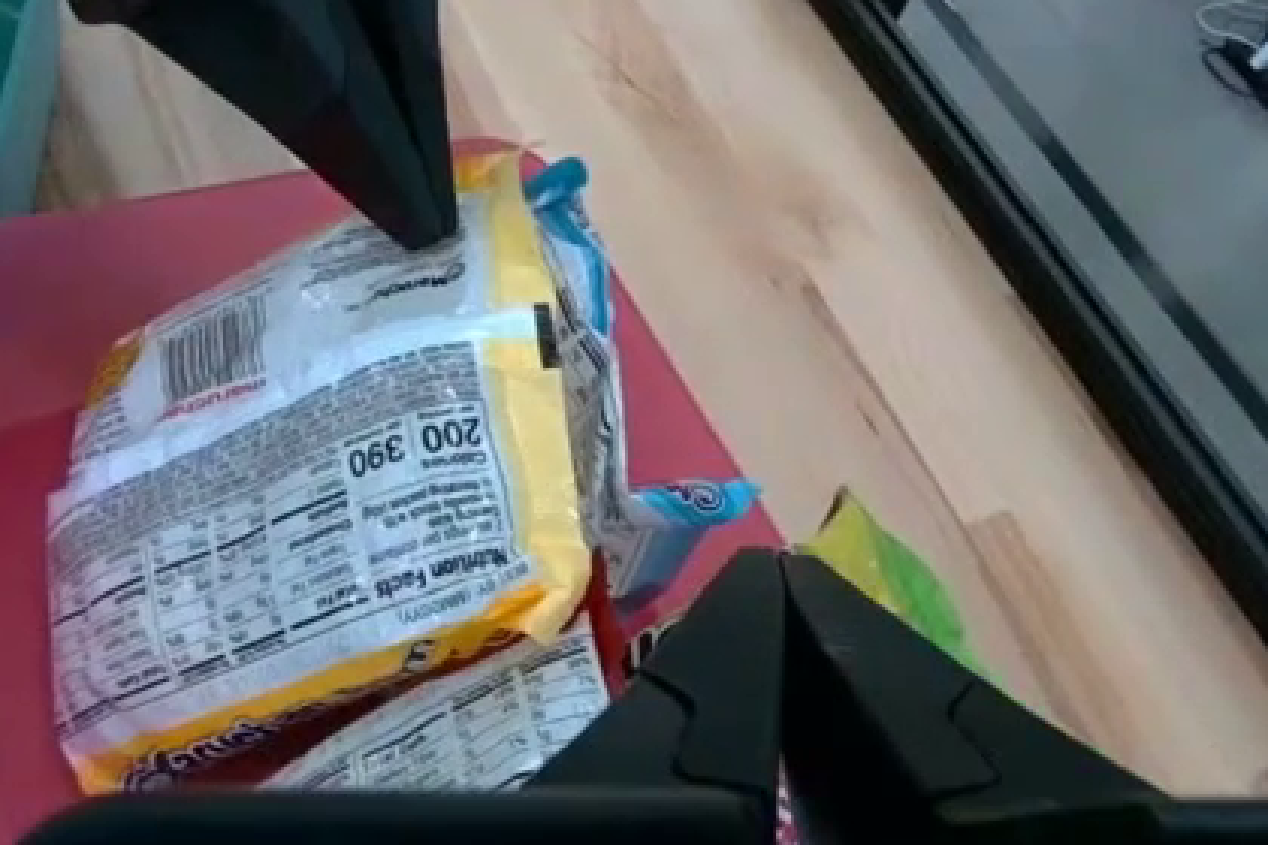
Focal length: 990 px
Not the length, the width: how wide is the yellow packet at <315, 508>?
The span of the yellow packet at <315, 508> from edge to edge is 12.3cm.
